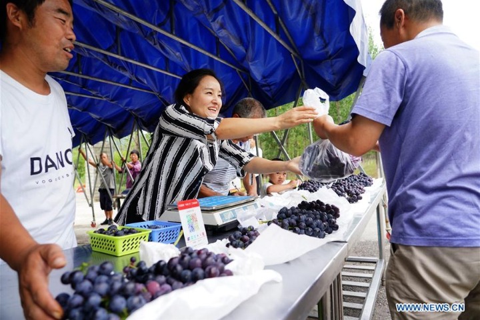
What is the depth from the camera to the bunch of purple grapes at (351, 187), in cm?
280.1
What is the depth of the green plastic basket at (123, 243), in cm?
119.6
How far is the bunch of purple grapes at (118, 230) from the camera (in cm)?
123.4
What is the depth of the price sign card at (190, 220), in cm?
126.0
